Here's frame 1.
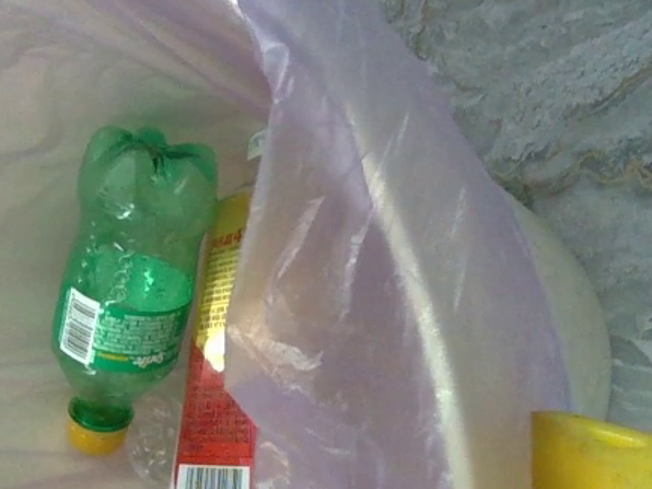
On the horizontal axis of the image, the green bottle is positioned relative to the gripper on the left.
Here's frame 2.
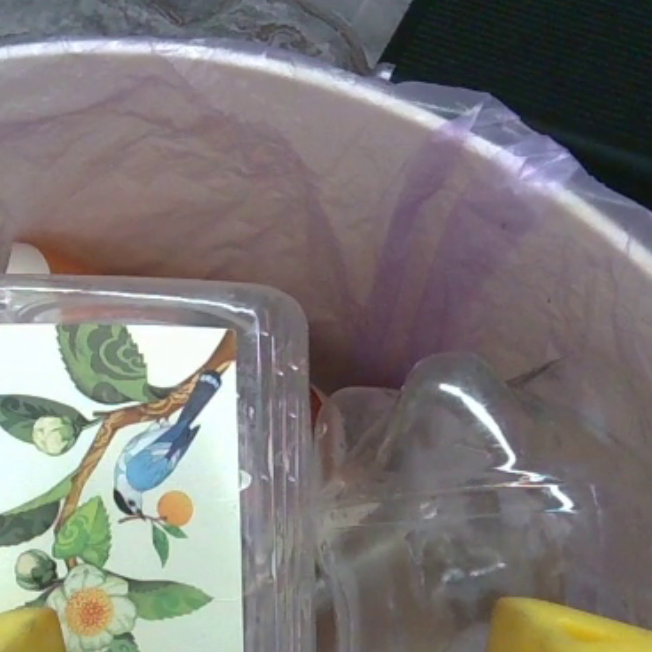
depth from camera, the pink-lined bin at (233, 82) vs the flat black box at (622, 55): closer
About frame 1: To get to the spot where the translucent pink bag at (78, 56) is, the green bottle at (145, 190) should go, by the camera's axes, 18 mm left, 46 mm up and 34 mm back.
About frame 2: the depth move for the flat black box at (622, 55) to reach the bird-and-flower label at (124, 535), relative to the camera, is closer
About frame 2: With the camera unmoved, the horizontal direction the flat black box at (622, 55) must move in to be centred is left.
